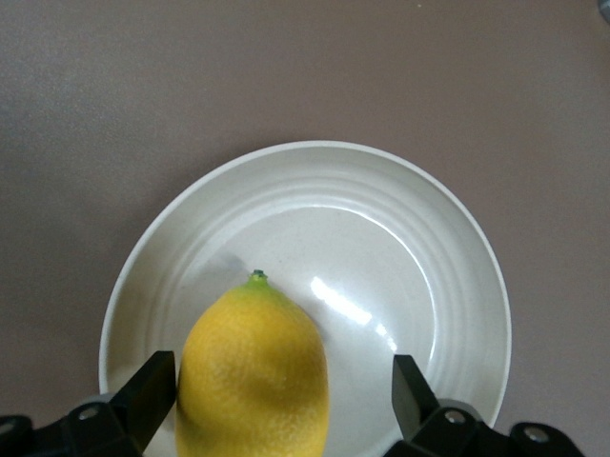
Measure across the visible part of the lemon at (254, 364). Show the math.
Real span ~ 5.7 cm
Opposite edges: (181, 364), (326, 364)
Span in the image = 326 - 181 = 145 px
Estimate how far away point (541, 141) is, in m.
0.230
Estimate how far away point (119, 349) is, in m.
0.154
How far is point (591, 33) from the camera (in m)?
0.238
